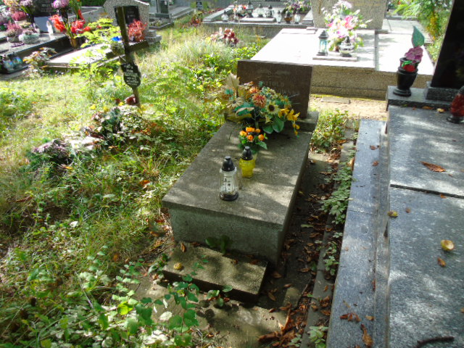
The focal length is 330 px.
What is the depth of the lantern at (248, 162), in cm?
196.3
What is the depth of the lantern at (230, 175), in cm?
191.8
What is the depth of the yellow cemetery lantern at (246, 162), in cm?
196.3
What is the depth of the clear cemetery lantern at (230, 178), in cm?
191.8
